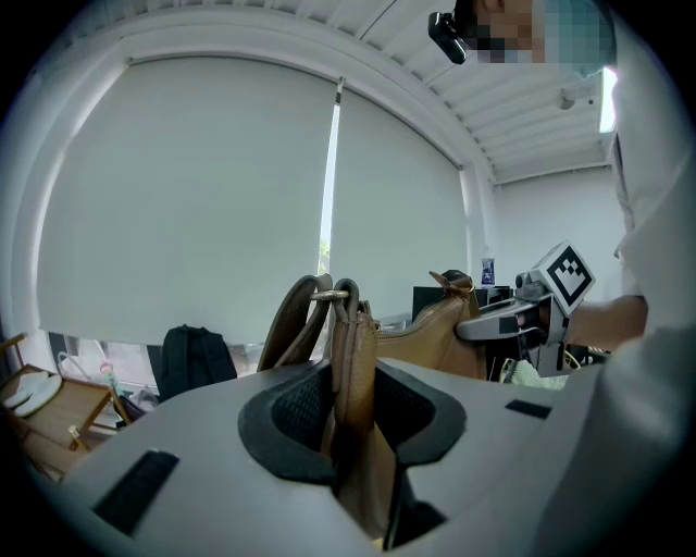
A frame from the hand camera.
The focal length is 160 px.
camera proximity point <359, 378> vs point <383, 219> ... Point <359, 378>.
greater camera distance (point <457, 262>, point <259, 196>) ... Point <457, 262>.
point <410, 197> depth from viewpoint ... 1.162 m.
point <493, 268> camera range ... 0.664 m.
